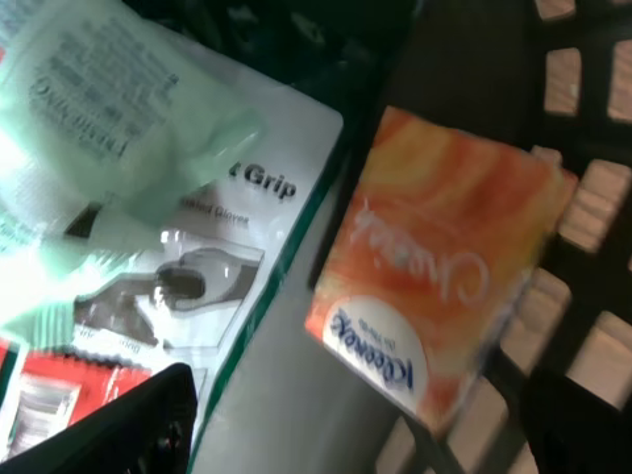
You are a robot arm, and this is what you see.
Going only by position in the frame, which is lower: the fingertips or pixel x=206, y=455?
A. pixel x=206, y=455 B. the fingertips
A
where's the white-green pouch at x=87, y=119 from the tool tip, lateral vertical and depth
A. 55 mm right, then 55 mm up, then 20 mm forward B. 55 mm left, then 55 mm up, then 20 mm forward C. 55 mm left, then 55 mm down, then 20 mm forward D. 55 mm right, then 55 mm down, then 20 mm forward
B
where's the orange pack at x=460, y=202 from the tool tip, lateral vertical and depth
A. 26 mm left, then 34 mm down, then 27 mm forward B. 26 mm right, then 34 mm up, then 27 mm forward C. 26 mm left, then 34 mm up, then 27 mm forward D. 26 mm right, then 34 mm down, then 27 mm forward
B
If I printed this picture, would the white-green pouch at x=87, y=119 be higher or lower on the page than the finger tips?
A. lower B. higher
B
